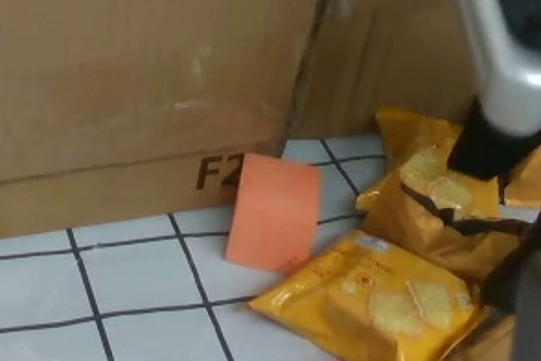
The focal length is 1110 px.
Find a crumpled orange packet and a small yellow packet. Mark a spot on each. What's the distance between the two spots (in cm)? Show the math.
Crumpled orange packet: pixel (433, 194), depth ≈ 52.6 cm
Small yellow packet: pixel (368, 302), depth ≈ 45.2 cm
Gap in the image plane ≈ 5.6 cm
Depth gap = 52.6 - 45.2 = 7.4 cm
Distance = sqrt(gap in the image plane^2 + depth gap^2) = sqrt(5.6^2 + 7.4^2) = 9.3 cm
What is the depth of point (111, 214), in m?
0.517
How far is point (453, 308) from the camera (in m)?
0.456
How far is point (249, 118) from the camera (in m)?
0.507
